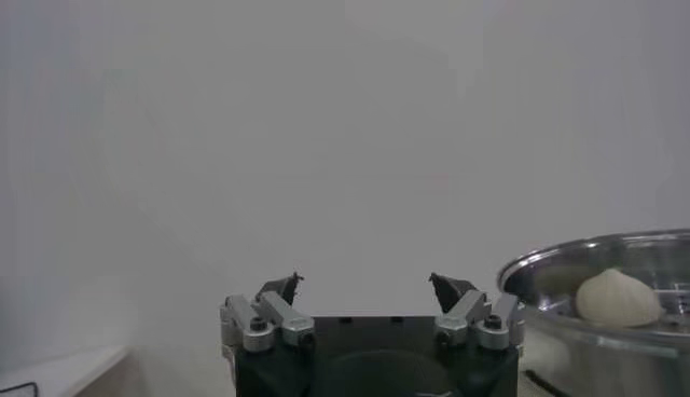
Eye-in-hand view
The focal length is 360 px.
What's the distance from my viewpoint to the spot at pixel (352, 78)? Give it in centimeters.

61.3 centimeters

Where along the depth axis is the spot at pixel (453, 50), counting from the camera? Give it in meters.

0.608 meters

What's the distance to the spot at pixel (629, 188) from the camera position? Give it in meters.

0.628 meters

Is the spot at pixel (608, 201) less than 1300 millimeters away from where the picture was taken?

Yep

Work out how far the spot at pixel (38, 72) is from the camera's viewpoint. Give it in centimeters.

60.0 centimeters

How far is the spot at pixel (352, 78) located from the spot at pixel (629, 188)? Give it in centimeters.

53.1 centimeters

